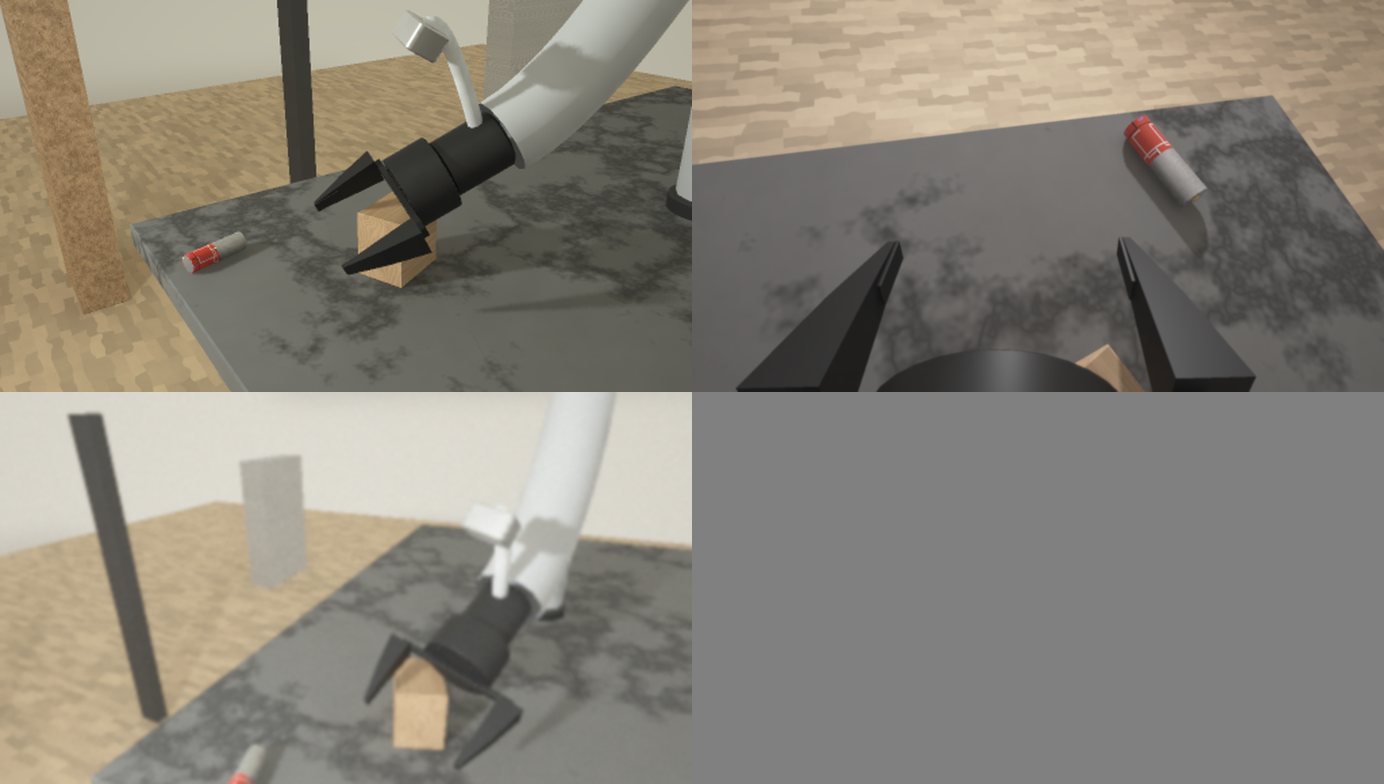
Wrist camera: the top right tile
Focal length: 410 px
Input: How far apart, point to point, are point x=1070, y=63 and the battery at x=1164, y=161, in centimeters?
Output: Approx. 139.7 cm.
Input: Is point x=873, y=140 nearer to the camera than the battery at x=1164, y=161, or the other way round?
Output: The battery at x=1164, y=161.
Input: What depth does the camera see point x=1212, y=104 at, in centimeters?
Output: Approx. 35.3 cm.
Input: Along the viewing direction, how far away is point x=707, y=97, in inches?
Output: Approx. 48.5 in.
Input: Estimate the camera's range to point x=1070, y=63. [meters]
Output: Approx. 1.594 m.
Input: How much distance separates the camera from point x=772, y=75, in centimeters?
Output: Approx. 131.2 cm.
